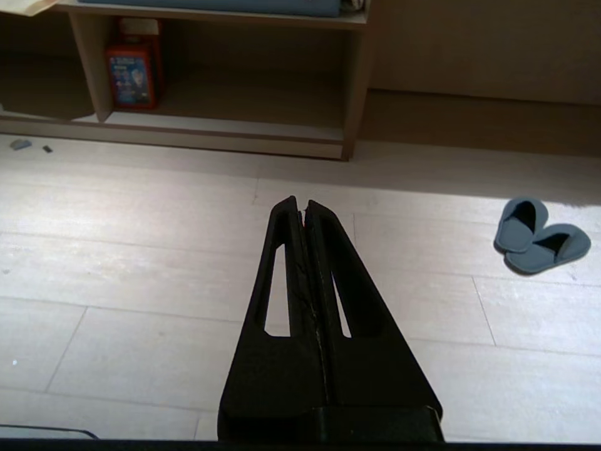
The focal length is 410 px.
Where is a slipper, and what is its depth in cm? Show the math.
Location: (562, 243)
Edges: (541, 230), (553, 266)
Span in the image = sqrt((553 - 541)**2 + (266 - 230)**2) = 38 px
Actual span ~ 10.1 cm
Distance = focal length * actual span / span in the image = 410 * 10.1 / 38 = 109.0 cm
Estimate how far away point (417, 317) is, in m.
0.91
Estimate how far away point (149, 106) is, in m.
1.37
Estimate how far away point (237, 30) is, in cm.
152.9
